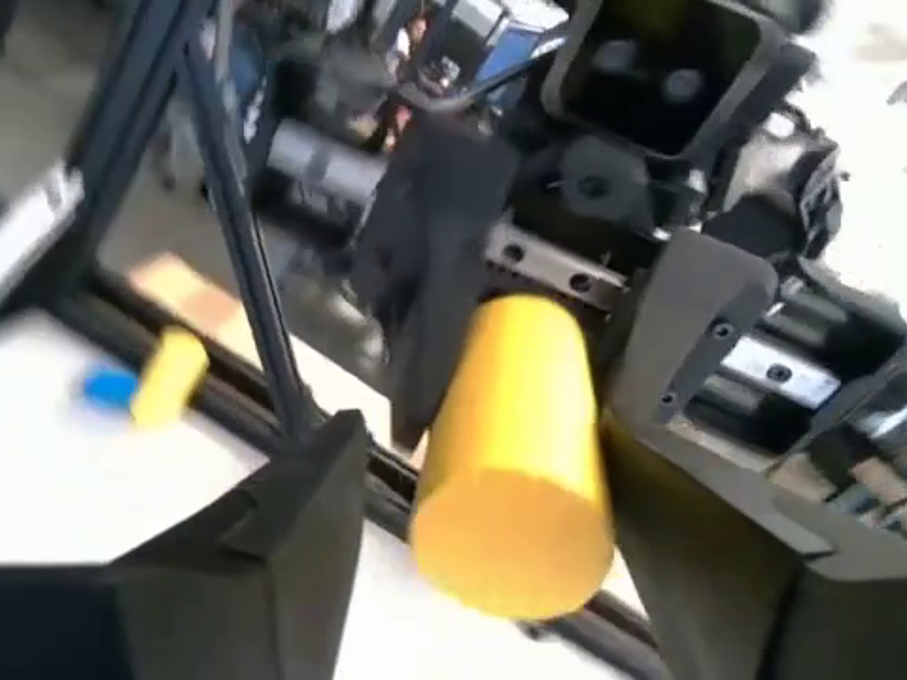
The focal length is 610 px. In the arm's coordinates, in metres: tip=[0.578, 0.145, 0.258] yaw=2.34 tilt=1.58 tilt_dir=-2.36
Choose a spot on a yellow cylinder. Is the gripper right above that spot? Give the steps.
Yellow cylinder: pixel (513, 531)
Spot straight below the gripper: (474, 441)
Offset right in the image ≈ 0.003 m
Offset up in the image ≈ -0.025 m
Image right, in the arm's axes = (cos(yaw), sin(yaw)) = (cos(2.34), sin(2.34)) = (-0.696, 0.718)
Image up, in the arm's axes = (-sin(yaw), cos(yaw)) = (-0.718, -0.696)
Move = offset right × image right + offset up × image up = 0.003 × (-0.696, 0.718) + (-0.025) × (-0.718, -0.696) = (0.016, 0.020) m
Target = tip + move = (0.578, 0.145) + (0.016, 0.020) = (0.594, 0.165) m
Length of the move = √(0.016² + 0.020²) = 0.026 m
Lined up (within 0.02 m)? 0.026 ≥ 0.02, so no
